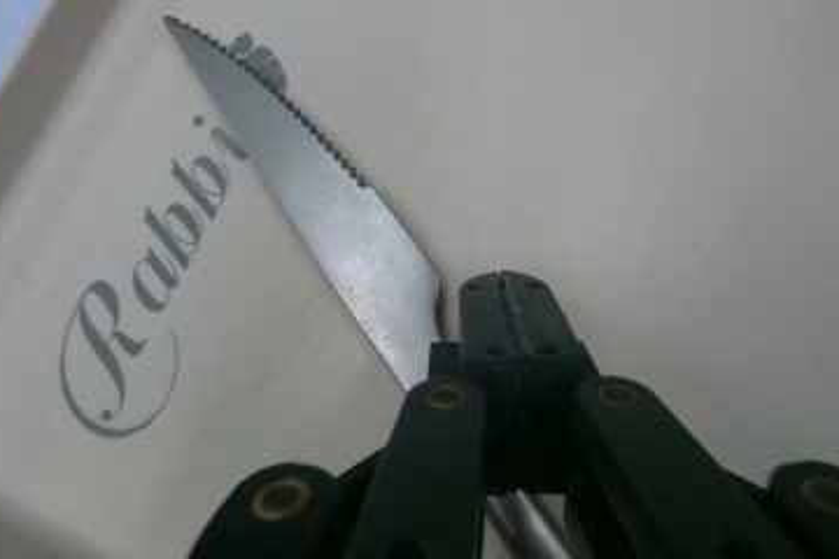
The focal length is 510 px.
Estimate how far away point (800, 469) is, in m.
0.059
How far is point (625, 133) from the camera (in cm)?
12.1
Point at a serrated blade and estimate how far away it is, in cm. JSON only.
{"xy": [371, 259], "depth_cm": 11.8}
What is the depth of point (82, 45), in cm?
13.3
